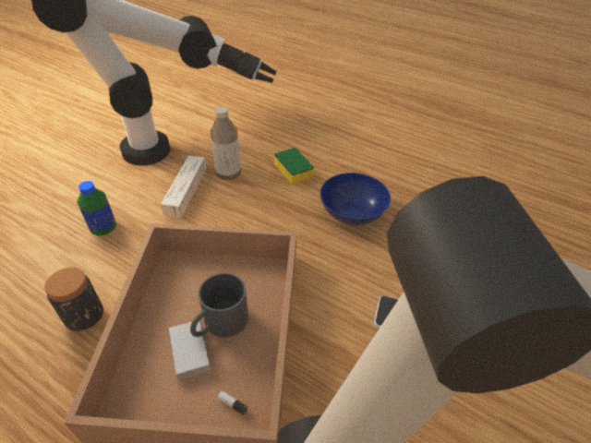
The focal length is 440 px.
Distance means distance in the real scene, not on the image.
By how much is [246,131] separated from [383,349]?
1064 millimetres

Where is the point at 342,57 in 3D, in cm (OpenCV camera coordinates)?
(17.5, -61.4, 164.7)

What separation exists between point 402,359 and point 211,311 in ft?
1.657

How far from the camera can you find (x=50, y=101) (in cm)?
138.7

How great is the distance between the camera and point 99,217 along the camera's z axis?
943 mm

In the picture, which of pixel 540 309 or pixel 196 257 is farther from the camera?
pixel 196 257

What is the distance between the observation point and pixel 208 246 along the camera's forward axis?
3.029 feet

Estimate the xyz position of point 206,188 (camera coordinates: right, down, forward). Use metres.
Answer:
(-0.222, -0.082, 1.097)

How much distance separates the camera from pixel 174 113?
1.350 m

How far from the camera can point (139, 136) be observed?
3.682ft

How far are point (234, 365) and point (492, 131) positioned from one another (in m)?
1.017

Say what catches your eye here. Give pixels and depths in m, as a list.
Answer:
- jar [74,298]: 0.747 m
- box [184,186]: 1.043 m
- bottle [95,209]: 0.927 m

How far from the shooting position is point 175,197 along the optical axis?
101.4 centimetres

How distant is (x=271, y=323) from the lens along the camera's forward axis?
0.819 metres

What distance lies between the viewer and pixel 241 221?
3.334ft

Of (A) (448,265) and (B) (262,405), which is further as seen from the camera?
(B) (262,405)

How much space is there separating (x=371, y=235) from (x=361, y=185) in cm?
14.3

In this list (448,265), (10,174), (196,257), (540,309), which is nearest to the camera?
(540,309)
